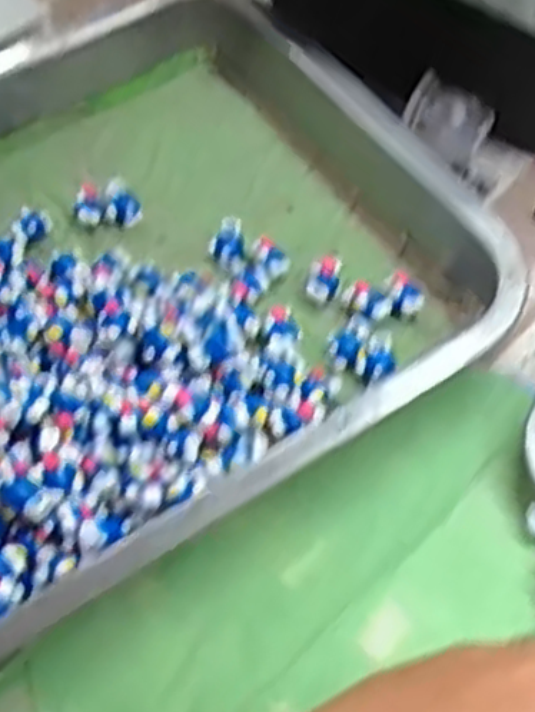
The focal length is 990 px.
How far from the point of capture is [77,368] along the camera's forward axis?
1.297ft

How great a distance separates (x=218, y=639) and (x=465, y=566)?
3.55 inches

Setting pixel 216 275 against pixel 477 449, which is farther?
pixel 216 275

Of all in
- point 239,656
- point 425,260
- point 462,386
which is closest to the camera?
point 239,656

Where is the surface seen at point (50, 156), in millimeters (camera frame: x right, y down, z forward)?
(-103, -96, 477)

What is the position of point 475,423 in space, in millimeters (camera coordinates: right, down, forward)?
(80, 26, 380)

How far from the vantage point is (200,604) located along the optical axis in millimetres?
358

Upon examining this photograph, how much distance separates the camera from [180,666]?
34.9cm

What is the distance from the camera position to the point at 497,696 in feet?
0.77

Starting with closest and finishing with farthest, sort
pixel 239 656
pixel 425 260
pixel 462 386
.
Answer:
pixel 239 656 → pixel 462 386 → pixel 425 260

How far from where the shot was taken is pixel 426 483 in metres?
0.37

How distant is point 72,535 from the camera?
1.154ft

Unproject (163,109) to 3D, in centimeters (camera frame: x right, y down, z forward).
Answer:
(-5.2, -12.4, 49.8)

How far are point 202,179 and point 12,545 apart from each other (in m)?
0.20

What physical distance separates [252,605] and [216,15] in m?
0.30

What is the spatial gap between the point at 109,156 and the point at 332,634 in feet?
0.84

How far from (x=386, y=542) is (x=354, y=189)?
173mm

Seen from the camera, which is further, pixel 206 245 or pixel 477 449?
pixel 206 245

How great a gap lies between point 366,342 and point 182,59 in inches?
7.72

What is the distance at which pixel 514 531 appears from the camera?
0.35 metres

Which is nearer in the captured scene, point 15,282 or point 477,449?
point 477,449

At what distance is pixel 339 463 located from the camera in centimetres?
37.5

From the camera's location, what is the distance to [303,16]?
1.612 ft
